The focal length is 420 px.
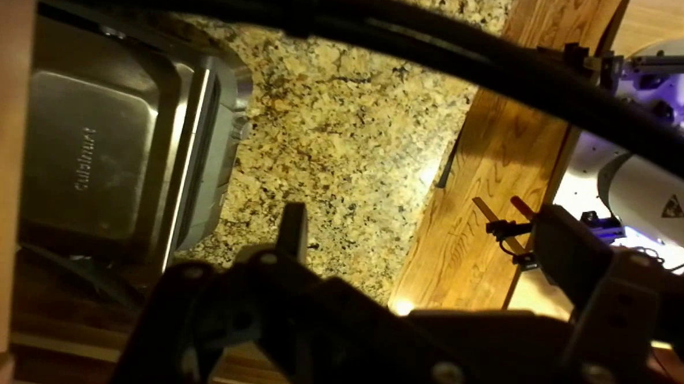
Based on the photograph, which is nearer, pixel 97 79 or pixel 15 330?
pixel 97 79

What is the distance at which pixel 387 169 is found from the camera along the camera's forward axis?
67.7cm

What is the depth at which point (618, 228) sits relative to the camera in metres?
0.726

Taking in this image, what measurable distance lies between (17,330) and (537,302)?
83.0cm

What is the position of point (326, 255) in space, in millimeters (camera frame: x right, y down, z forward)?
(-26, 109, 730)

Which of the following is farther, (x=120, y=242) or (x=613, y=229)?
(x=613, y=229)

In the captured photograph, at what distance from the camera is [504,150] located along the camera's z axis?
5.497 ft

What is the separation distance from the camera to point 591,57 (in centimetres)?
66.7

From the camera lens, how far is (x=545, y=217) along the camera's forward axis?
153 millimetres

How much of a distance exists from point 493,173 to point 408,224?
112.7 centimetres

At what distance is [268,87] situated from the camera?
618mm

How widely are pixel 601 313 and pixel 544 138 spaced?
5.768ft

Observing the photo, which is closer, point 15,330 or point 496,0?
point 15,330

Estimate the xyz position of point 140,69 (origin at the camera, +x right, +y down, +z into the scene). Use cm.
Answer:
(-22.0, -13.4, 46.3)

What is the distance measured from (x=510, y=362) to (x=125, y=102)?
48.7 centimetres

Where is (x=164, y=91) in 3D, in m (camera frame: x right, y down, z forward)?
(-0.197, -0.112, 0.468)

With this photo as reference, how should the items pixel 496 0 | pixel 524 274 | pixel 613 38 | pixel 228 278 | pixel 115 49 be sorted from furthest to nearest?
pixel 524 274, pixel 613 38, pixel 496 0, pixel 115 49, pixel 228 278

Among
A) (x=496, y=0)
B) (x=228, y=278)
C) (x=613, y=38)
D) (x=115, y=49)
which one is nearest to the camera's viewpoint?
(x=228, y=278)

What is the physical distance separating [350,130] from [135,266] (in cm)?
35.2

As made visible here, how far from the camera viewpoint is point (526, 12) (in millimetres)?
1459

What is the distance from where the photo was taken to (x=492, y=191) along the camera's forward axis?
5.739 feet

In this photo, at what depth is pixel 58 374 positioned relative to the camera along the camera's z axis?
485 millimetres

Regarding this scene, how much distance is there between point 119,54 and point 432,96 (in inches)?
16.42
